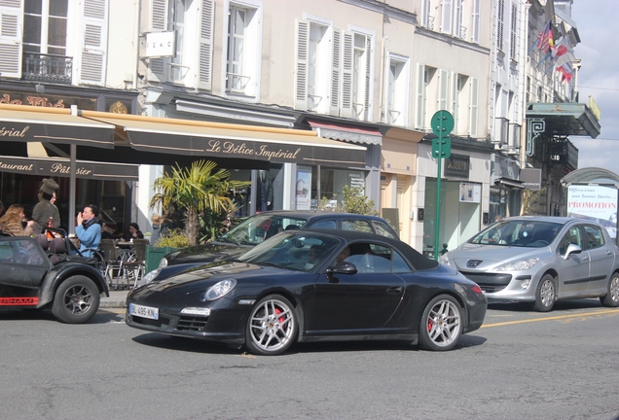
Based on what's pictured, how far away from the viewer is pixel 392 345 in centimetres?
1038

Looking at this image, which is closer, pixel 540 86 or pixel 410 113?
pixel 410 113

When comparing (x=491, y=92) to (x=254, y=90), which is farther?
(x=491, y=92)

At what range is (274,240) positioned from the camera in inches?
396

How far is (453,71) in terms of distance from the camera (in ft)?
105

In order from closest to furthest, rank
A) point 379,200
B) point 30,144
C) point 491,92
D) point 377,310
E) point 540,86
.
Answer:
point 377,310
point 30,144
point 379,200
point 491,92
point 540,86

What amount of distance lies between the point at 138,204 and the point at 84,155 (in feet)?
13.8

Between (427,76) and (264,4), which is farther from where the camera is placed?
(427,76)

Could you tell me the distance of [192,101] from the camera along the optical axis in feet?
70.2

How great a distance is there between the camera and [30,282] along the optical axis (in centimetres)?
1064

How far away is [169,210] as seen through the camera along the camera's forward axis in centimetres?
1584

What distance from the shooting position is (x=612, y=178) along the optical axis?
3344cm

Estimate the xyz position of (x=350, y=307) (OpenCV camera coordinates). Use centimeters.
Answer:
(44, 105, 930)

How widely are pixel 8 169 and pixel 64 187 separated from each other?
2791 millimetres

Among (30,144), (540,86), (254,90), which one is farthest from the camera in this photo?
(540,86)

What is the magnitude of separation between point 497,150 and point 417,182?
6.79 m

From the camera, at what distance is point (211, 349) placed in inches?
356

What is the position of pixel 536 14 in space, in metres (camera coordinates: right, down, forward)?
(11.32, -9.77, 43.34)

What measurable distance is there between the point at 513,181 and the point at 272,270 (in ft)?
101

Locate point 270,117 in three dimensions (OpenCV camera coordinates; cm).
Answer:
(-107, -253, 2367)

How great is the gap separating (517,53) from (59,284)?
106ft

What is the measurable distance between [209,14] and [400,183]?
413 inches

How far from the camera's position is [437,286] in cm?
1001
